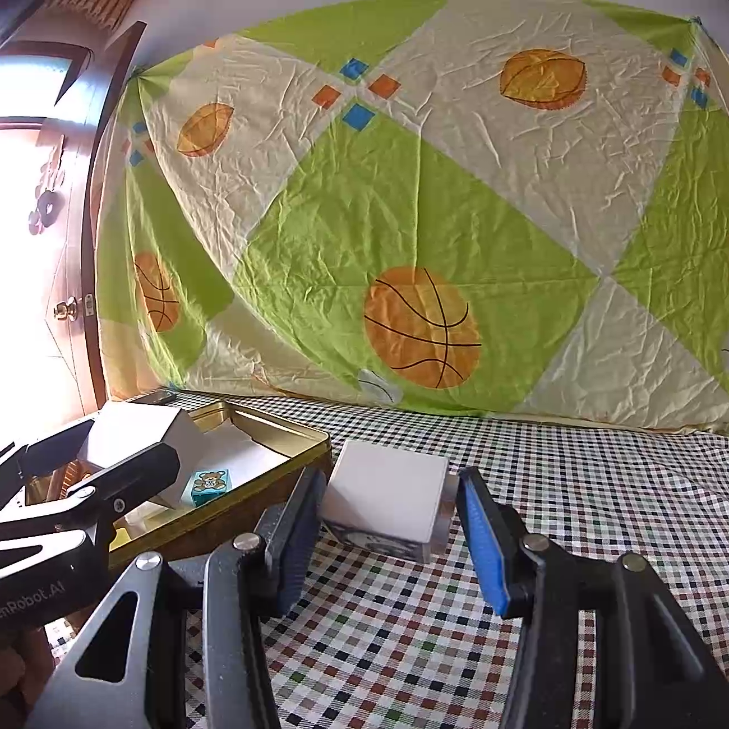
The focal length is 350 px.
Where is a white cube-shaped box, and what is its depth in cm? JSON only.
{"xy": [390, 494], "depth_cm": 10.5}
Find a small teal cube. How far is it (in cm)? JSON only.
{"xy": [208, 487], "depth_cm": 24.4}
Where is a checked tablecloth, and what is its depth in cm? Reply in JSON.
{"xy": [636, 504], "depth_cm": 25.4}
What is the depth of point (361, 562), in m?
0.222
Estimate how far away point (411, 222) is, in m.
0.398
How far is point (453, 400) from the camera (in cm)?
45.9
